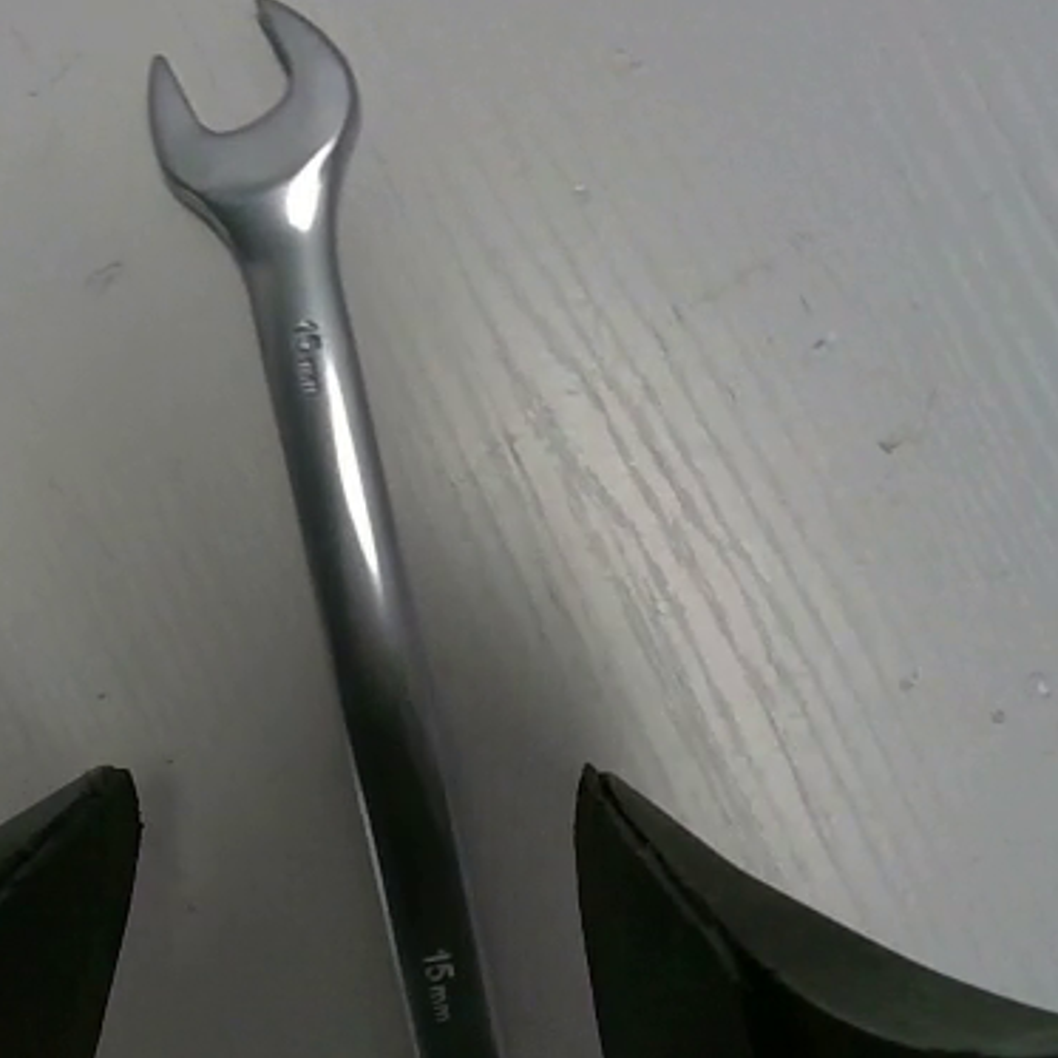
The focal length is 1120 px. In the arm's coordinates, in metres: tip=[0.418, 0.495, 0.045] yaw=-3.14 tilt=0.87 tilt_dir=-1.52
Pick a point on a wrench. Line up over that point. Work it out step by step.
Wrench: at (265, 180)
Going straight down, the gripper lands at: (362, 785)
Offset right in the picture: about -0.015 m
Offset up in the picture: about 0.086 m
Picture right, in the arm's axes = (cos(yaw), sin(yaw)) = (cos(-3.14), sin(-3.14)) = (-1.000, -0.002)
Picture up, in the arm's axes = (-sin(yaw), cos(yaw)) = (0.002, -1.000)
Move = offset right * picture right + offset up * picture up = -0.015 * (-1.000, -0.002) + 0.086 * (0.002, -1.000) = (0.015, -0.086) m
New position = tip + move = (0.418, 0.495) + (0.015, -0.086) = (0.433, 0.409) m
Length of the move = sqrt(0.015^2 + (-0.086)^2) = 0.087 m
Lined up before moving (within 0.02 m)? 0.087 >= 0.02, so no
